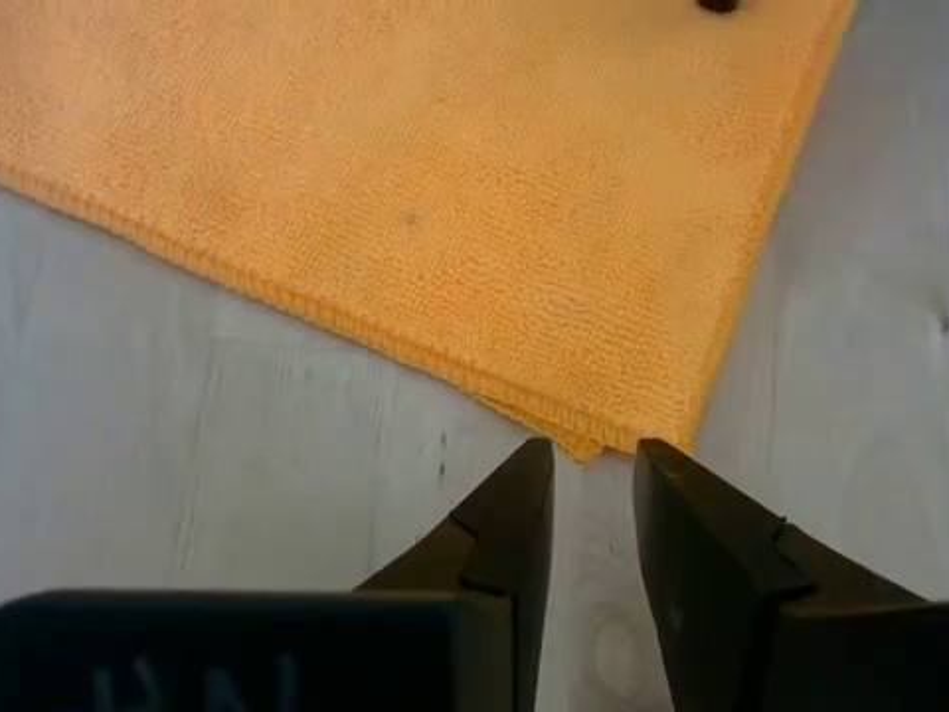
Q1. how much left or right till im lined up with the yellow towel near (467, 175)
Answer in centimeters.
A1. left 2.7 centimeters

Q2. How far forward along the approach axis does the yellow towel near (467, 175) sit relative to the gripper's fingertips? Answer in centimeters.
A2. about 7.8 centimeters

